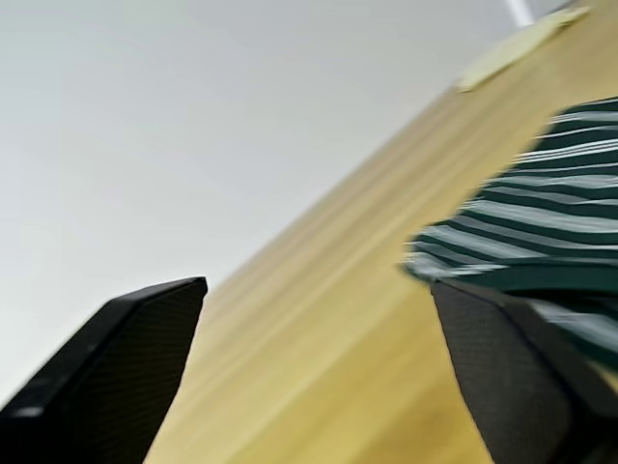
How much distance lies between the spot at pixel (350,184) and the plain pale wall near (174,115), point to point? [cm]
36.2 centimetres
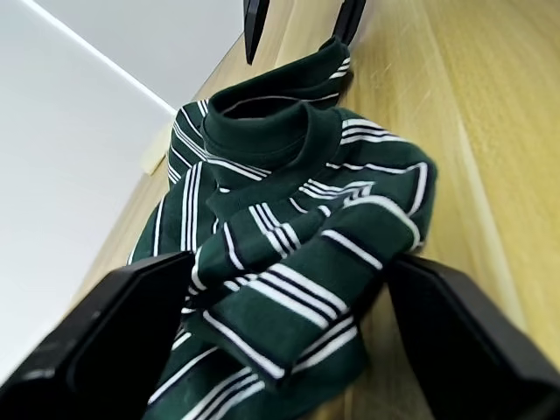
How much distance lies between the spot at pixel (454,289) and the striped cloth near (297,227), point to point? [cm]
6.6 centimetres
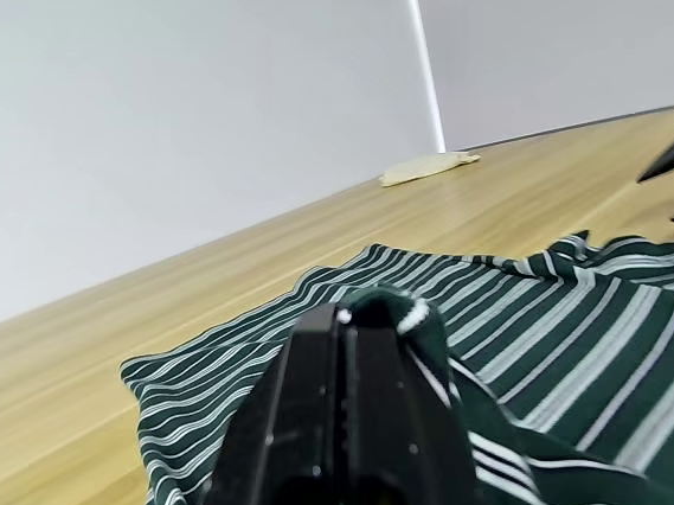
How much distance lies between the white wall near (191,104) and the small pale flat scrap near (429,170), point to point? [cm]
49.0 centimetres
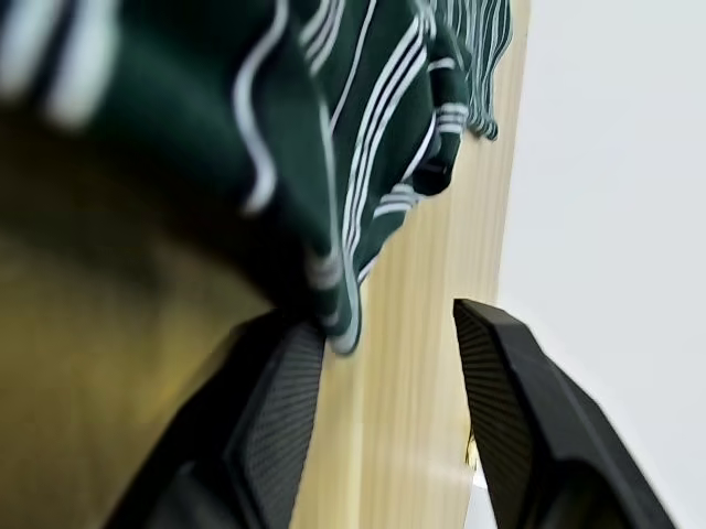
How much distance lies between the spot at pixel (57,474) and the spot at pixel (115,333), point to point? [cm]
2.6 centimetres
